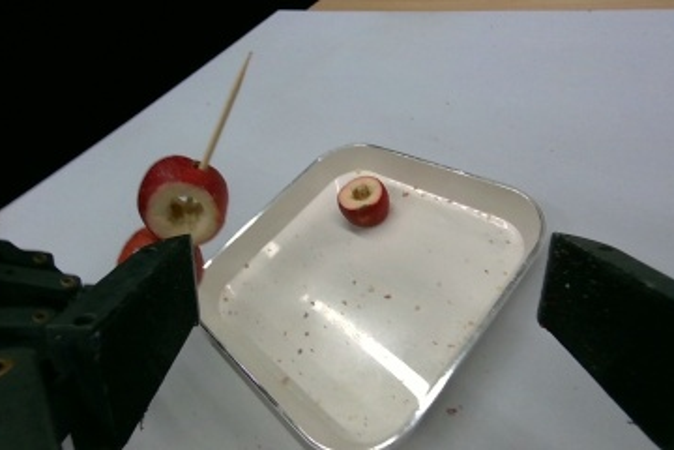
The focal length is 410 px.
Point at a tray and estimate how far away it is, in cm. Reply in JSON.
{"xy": [517, 199], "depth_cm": 20.0}
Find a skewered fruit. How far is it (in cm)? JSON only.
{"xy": [184, 199], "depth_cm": 13.6}
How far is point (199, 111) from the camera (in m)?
0.444
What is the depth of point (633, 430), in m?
0.140
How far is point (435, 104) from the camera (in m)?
0.304
